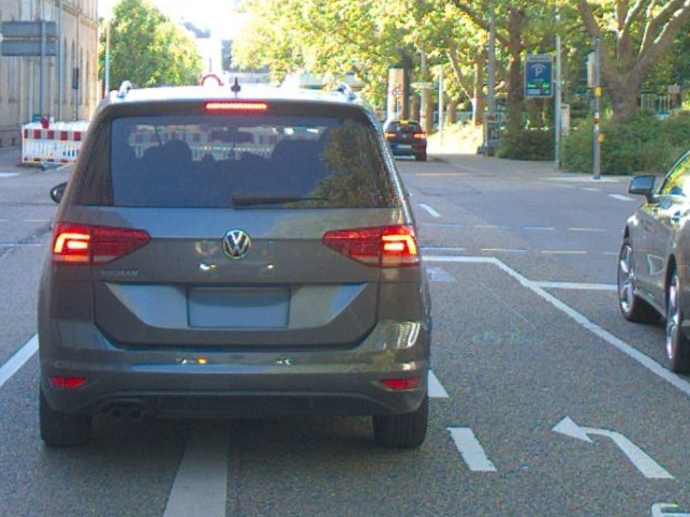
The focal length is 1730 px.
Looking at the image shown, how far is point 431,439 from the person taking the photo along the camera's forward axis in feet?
26.3

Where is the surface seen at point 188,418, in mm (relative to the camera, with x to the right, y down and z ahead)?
(-766, 743, 8487)

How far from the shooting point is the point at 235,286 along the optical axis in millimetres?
7283

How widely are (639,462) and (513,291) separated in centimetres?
753

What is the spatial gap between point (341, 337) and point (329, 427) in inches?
44.5

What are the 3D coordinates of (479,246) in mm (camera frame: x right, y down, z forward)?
(1543, -139, 20138)

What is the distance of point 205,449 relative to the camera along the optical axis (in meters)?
7.77

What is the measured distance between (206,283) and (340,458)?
3.28ft

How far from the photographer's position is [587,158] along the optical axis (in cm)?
4841

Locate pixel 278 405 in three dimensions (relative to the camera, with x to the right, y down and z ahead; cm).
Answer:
(-28, 59, 735)

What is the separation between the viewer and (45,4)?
222ft

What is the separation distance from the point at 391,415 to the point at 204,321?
106 cm

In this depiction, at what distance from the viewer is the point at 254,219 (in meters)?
7.28

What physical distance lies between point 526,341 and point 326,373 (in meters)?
4.86

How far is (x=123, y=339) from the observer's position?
7.23 metres

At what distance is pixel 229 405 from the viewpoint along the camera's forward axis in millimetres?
7351

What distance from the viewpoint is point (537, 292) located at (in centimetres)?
1537
